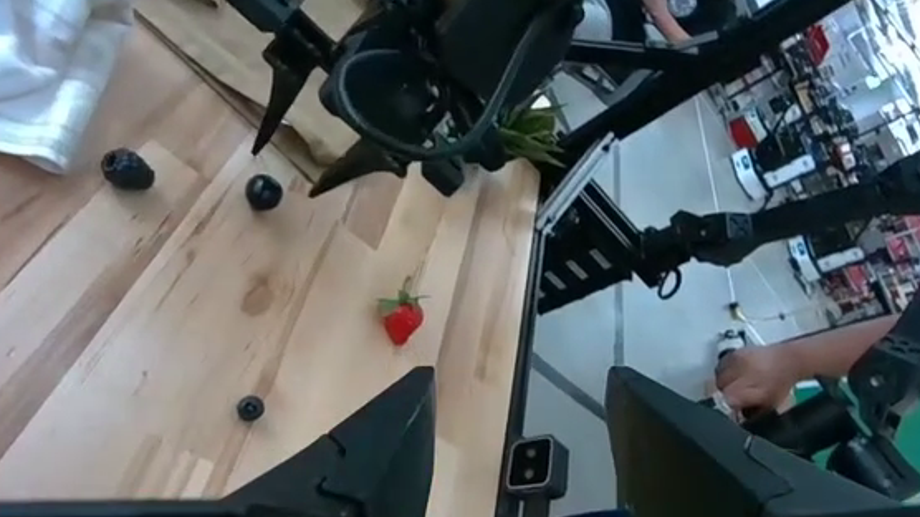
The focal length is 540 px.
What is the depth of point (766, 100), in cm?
501.4
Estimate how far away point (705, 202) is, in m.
4.69
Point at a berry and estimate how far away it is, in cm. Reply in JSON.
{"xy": [126, 171], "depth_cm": 31.5}
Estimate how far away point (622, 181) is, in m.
3.52
